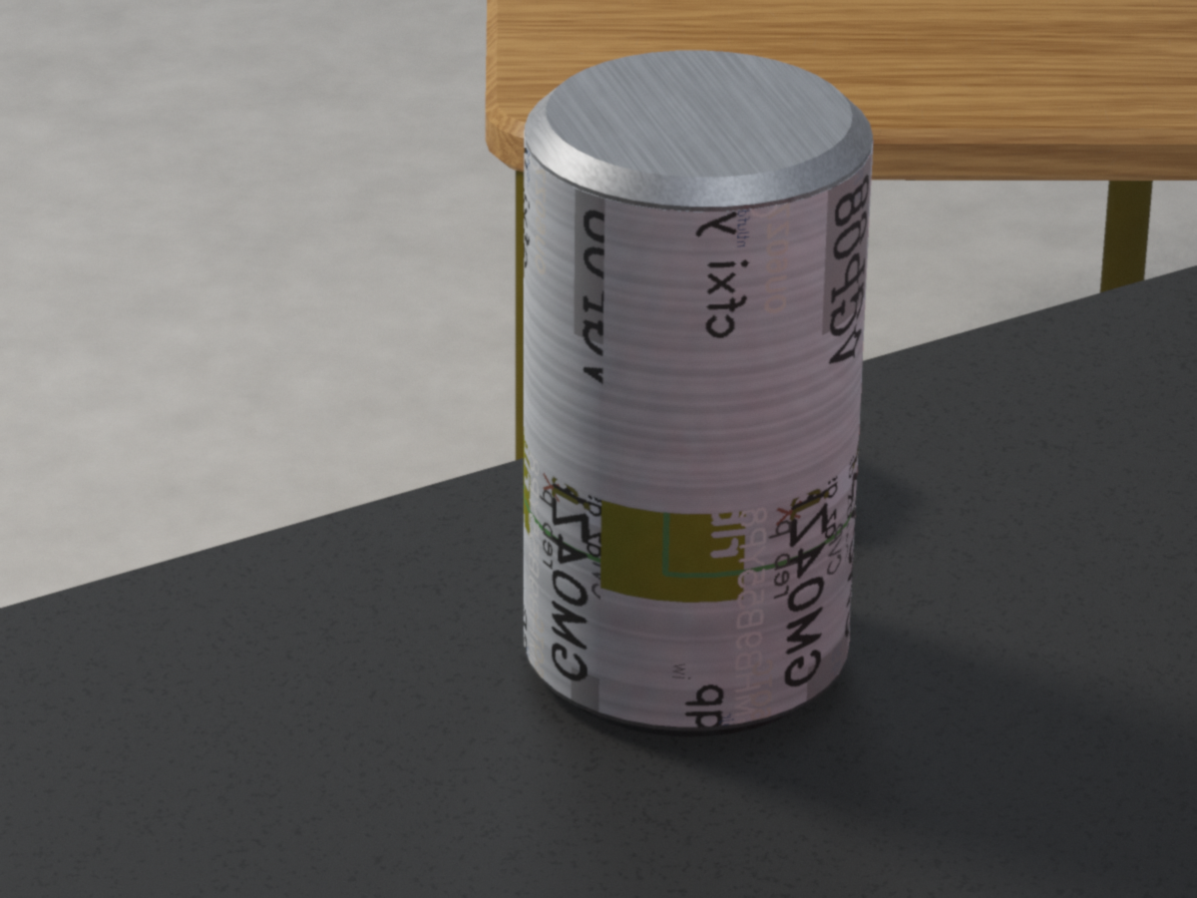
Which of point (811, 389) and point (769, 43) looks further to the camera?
point (769, 43)

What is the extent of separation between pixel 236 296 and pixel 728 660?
216.0cm

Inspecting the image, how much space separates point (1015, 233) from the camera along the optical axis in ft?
9.863

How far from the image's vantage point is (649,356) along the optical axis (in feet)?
2.410

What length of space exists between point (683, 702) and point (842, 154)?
115 mm

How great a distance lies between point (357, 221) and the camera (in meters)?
3.015

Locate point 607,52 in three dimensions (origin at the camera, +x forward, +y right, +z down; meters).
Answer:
(2.152, 0.005, -0.216)

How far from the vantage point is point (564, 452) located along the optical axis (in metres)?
0.756

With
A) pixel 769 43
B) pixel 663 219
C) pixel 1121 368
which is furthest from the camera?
pixel 769 43

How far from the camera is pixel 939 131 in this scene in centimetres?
206.9

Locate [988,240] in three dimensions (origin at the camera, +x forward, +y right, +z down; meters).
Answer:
(2.995, 0.296, -0.158)

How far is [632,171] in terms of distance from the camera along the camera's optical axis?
28.43 inches

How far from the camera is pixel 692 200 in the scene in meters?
0.718

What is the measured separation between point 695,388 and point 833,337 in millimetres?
29

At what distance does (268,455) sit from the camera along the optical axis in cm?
269.5

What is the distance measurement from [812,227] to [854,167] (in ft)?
0.049

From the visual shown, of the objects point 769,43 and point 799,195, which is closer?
point 799,195

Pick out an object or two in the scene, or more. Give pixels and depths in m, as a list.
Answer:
- can (692, 387): 0.736 m
